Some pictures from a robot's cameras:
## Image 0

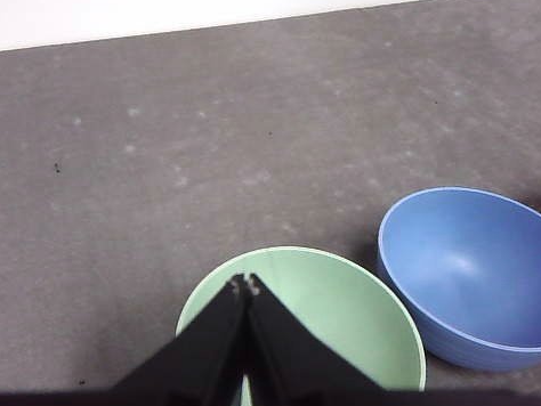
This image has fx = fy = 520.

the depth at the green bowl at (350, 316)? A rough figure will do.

Approximately 37 cm

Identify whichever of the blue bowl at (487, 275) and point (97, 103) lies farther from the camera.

Point (97, 103)

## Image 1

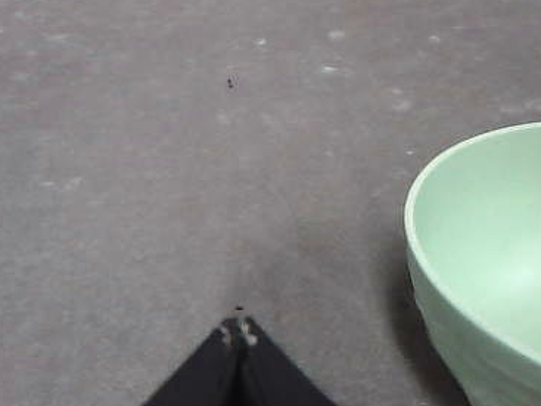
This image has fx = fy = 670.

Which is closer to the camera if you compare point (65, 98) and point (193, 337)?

Point (193, 337)

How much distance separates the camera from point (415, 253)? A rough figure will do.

Approximately 22 cm

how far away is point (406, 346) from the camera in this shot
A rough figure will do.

Approximately 29 cm

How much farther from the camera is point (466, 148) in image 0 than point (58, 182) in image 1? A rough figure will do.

19 cm

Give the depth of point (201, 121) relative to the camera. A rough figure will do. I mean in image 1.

Approximately 47 cm

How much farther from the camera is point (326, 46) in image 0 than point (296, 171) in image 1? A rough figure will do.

36 cm

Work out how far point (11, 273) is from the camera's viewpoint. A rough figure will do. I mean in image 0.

Approximately 44 cm

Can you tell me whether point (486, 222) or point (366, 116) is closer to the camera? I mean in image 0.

Point (486, 222)

